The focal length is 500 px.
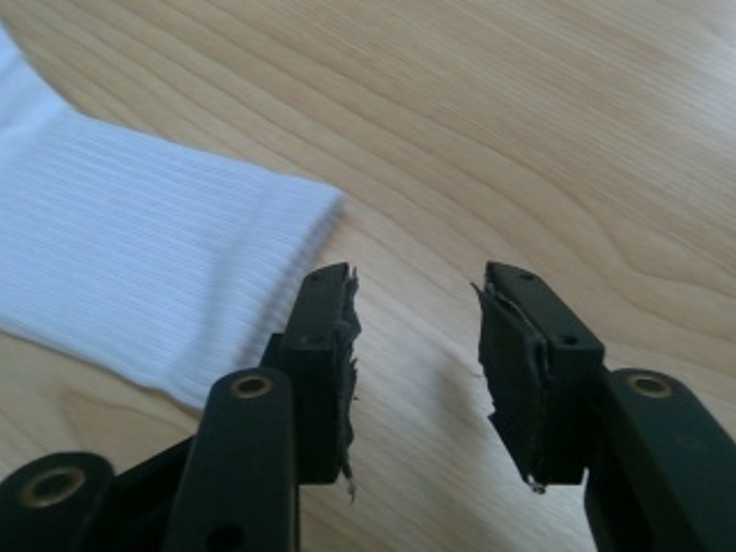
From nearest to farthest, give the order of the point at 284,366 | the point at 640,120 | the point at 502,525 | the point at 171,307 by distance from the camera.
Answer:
the point at 284,366 → the point at 502,525 → the point at 171,307 → the point at 640,120

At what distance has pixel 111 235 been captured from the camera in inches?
5.95

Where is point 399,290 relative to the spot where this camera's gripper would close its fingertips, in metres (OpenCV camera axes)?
(-0.001, -0.002, 0.030)

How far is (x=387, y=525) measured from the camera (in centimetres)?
11.7

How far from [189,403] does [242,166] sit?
0.07 meters

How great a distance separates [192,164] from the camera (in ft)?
0.53

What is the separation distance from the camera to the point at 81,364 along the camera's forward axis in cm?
13.5

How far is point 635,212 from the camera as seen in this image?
0.494 ft

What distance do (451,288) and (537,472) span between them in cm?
7.0

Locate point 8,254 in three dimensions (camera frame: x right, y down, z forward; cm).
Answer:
(-10.8, -0.7, 15.0)

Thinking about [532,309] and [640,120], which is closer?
[532,309]

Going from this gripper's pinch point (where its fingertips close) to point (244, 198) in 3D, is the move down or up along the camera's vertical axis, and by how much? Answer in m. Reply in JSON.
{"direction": "up", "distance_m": 0.030}

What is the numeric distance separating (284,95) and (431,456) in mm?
127

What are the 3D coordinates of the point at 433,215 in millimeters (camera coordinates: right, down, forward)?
(20, -19, 152)

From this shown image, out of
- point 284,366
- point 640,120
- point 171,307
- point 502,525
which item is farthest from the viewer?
point 640,120

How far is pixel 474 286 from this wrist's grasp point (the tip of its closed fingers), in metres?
0.03

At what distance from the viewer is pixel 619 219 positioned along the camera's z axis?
150mm

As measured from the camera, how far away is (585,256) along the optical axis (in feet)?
0.47

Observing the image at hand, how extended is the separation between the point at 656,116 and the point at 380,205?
99mm

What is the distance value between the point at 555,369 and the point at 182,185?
128 mm

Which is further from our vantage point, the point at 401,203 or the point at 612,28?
the point at 612,28

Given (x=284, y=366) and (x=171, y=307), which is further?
(x=171, y=307)

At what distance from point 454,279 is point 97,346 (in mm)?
100

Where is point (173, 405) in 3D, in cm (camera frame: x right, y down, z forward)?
(-5.0, 3.4, 13.0)

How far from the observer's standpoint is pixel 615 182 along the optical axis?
155mm

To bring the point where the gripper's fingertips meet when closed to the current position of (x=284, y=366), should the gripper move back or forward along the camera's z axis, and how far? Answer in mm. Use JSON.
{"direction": "back", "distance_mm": 37}

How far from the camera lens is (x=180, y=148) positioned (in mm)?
162
